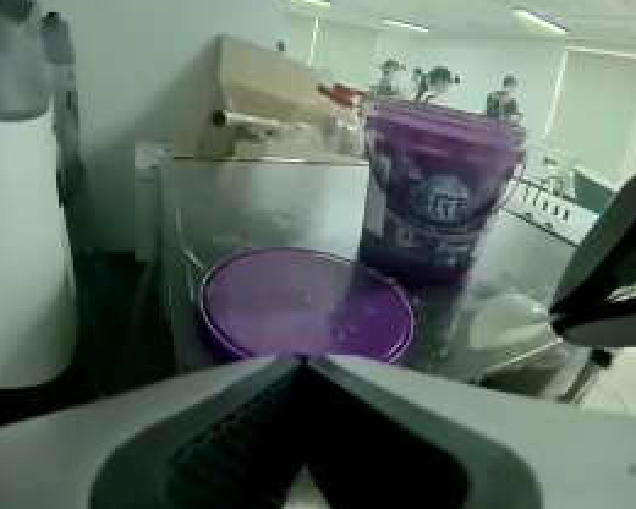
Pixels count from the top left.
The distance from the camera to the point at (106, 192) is 139.5 centimeters.
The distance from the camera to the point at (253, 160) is 65.2 centimeters.
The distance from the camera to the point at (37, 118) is 29.6 centimeters.
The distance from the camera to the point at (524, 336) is 18.9 centimeters.
